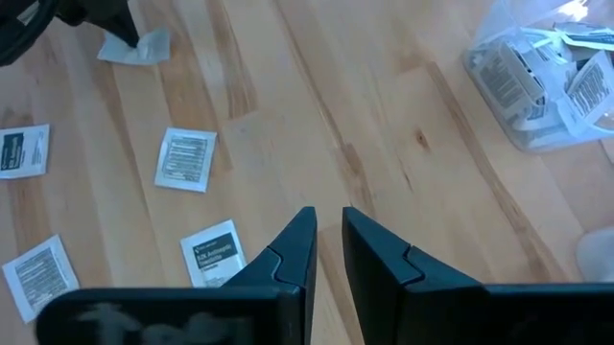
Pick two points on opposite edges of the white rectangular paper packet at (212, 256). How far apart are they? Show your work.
Real span ≈ 5.0 cm
Edges: (186, 265), (241, 247)
Apparent span = √((241 - 186)² + (265 - 247)²) = 58 px
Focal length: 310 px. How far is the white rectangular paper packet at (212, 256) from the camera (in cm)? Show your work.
Depth = focal length · real span / apparent span = 310 · 5.0 / 58 = 26.7 cm
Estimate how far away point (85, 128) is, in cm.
30.5
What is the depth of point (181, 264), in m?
0.27
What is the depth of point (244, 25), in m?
0.32
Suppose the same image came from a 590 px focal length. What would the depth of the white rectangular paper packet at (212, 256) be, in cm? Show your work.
Depth = focal length · real span / apparent span = 590 · 5.0 / 58 = 50.9 cm
